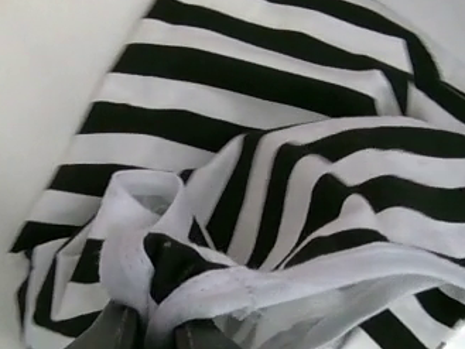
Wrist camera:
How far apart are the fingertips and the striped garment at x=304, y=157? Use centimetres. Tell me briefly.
15.8 cm.
